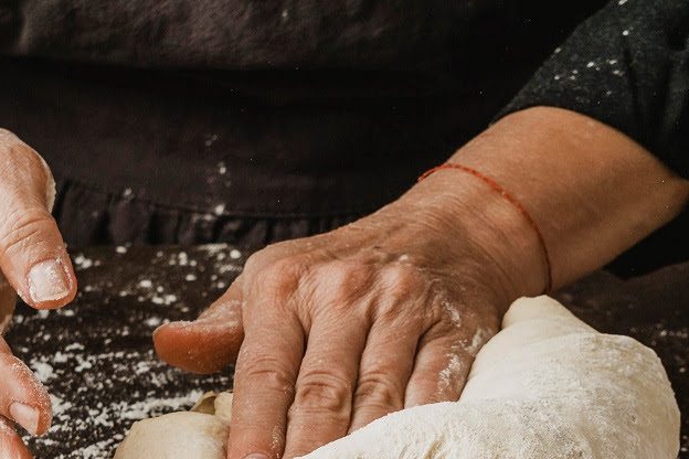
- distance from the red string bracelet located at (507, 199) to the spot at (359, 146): 0.15 metres.
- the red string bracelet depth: 0.98 metres.
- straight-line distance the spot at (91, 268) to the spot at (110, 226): 0.05 metres.
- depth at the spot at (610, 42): 1.00 metres.
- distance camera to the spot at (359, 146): 1.11 metres.
